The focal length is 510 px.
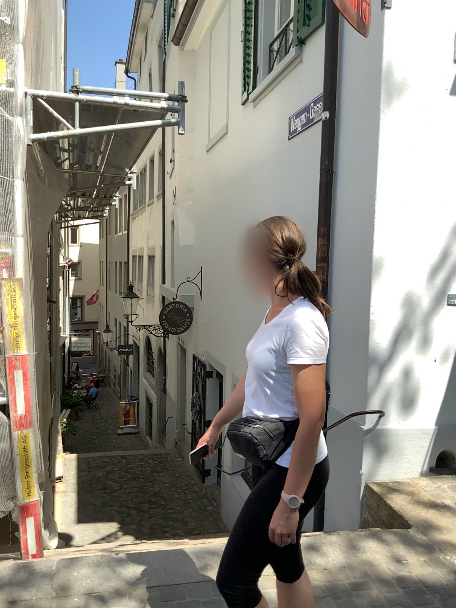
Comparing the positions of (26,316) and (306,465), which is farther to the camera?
(26,316)

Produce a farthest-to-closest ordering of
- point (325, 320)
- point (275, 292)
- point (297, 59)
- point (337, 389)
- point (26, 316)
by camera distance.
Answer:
point (297, 59) → point (337, 389) → point (26, 316) → point (275, 292) → point (325, 320)

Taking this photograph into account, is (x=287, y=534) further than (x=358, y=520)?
No

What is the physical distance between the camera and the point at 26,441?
3381 millimetres

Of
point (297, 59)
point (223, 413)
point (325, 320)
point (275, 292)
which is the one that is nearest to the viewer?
point (325, 320)

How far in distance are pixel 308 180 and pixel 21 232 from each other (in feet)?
7.69

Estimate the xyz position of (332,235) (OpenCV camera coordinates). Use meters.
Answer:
(0.78, -0.51, 3.83)

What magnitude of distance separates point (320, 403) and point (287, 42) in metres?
4.05

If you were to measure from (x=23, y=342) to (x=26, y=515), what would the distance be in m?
1.16

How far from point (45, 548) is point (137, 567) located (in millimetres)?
1356

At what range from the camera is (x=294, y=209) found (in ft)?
14.6

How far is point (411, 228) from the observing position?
3.37 metres

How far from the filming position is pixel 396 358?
3.44 meters

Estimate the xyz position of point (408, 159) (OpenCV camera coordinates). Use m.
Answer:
(1.18, -0.94, 3.33)

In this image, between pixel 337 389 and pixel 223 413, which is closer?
pixel 223 413

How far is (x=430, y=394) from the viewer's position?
3480 mm

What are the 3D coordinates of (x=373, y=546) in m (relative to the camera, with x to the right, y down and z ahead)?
(0.76, 1.28, 2.66)

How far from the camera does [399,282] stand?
3.39m

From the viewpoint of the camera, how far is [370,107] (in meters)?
3.37

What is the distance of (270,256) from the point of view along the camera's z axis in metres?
1.56

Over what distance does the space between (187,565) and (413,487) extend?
169 cm

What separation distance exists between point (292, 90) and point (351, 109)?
1.07 meters

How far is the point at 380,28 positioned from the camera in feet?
10.7
